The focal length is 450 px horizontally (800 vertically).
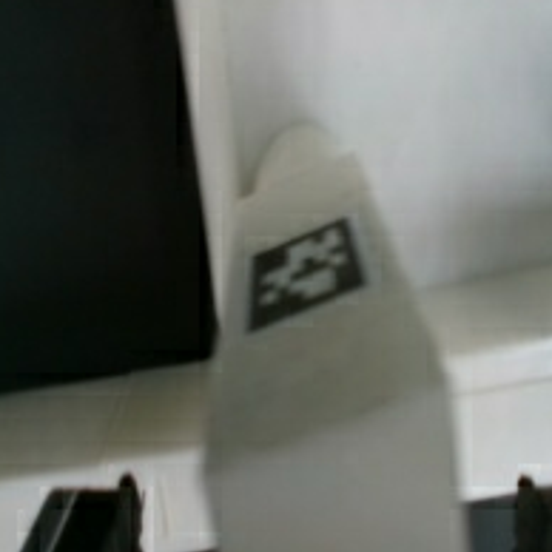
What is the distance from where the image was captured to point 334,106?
133mm

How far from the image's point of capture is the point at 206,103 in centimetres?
10.8

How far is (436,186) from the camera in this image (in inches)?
5.43

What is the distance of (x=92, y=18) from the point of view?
0.430 feet

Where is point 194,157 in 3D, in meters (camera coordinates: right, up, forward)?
(-0.025, 0.020, 0.139)

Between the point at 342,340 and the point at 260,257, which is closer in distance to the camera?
the point at 342,340

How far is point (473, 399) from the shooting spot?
0.124 m

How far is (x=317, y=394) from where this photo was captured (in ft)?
0.194

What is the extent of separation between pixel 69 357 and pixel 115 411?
0.88 inches

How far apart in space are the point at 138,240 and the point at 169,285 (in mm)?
13

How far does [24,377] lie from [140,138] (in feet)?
0.212

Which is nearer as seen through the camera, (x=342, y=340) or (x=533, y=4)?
(x=342, y=340)

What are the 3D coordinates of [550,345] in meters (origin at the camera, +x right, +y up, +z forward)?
(0.075, -0.011, 0.121)

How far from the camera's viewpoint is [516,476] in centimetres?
12.9

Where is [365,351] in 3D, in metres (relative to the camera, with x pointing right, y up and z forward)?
(0.013, -0.006, 0.062)

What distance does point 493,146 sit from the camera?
13.5 centimetres

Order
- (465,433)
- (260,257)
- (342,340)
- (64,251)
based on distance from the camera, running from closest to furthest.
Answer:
(342,340) < (260,257) < (465,433) < (64,251)

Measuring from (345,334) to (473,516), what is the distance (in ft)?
0.417

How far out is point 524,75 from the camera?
5.13 inches

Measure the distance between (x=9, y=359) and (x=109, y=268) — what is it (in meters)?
0.040

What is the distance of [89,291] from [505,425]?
5.10 inches

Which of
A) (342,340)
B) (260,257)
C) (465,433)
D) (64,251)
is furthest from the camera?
(64,251)

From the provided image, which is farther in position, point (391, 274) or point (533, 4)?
point (533, 4)
